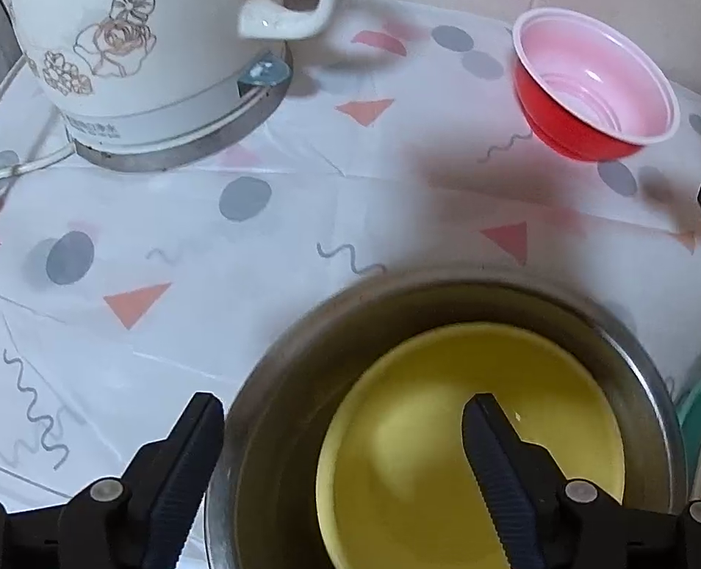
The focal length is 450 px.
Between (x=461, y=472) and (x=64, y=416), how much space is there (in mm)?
175

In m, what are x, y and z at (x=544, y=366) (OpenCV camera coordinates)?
(0.073, 0.031, 0.157)

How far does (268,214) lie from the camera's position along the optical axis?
21.6 cm

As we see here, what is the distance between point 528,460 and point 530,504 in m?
0.014

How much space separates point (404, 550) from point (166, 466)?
10.1cm

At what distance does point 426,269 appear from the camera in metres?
0.156

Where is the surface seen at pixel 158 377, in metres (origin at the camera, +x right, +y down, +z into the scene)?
(-0.084, 0.041, 0.182)

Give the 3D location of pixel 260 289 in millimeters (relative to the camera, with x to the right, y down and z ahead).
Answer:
(-40, 2, 200)

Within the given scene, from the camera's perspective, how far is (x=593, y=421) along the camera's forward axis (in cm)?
14.9

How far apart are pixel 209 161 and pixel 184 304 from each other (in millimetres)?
81

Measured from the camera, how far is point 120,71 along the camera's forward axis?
0.163 meters

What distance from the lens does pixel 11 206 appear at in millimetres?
212

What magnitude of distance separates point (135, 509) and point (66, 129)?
260mm

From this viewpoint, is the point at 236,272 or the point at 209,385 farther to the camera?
the point at 236,272

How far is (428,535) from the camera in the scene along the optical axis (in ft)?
0.481

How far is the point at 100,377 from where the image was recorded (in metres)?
0.180

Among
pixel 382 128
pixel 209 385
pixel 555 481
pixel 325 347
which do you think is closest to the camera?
pixel 555 481

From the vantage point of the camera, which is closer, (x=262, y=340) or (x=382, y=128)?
(x=262, y=340)

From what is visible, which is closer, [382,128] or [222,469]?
[222,469]

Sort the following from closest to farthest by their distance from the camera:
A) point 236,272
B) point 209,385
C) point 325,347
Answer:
point 325,347
point 209,385
point 236,272

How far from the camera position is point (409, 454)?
6.20 inches

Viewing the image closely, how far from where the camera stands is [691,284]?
216 millimetres
